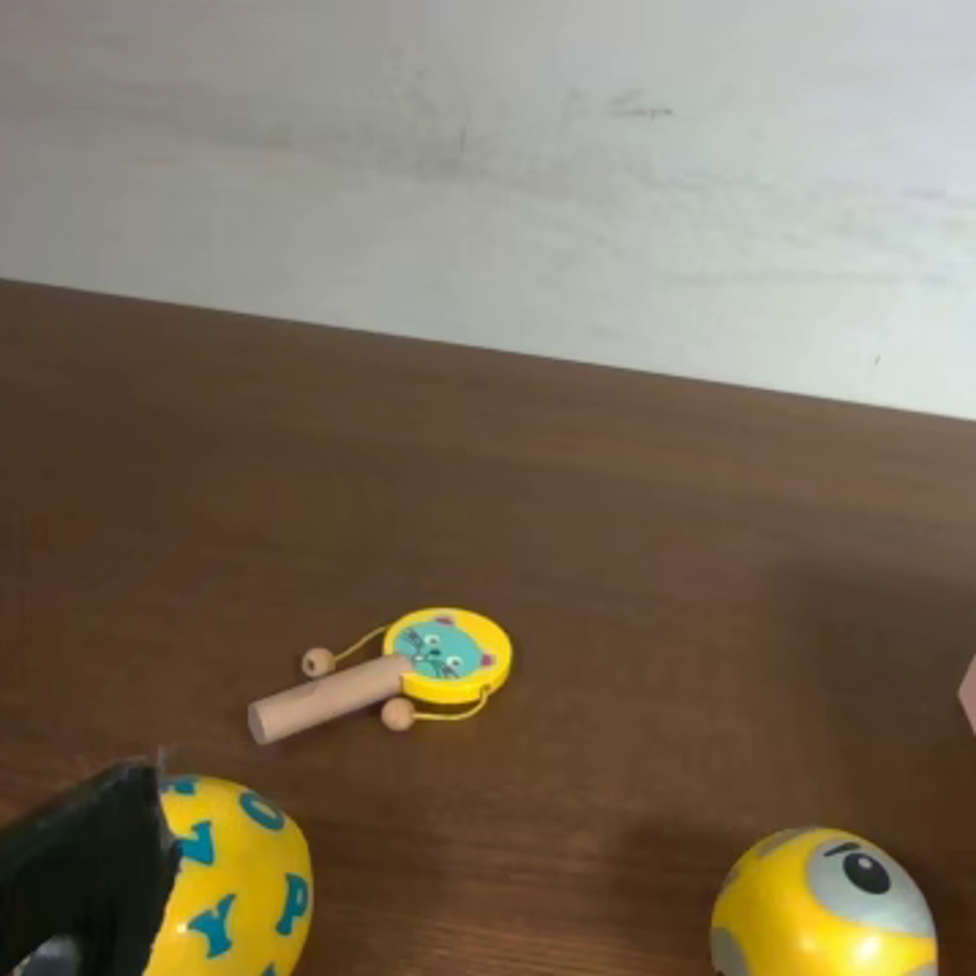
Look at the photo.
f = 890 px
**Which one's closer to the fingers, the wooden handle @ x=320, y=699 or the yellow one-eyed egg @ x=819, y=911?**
The yellow one-eyed egg, it's closer.

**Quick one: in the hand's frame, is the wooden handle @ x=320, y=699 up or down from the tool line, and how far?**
Move the gripper 5.0 inches down.

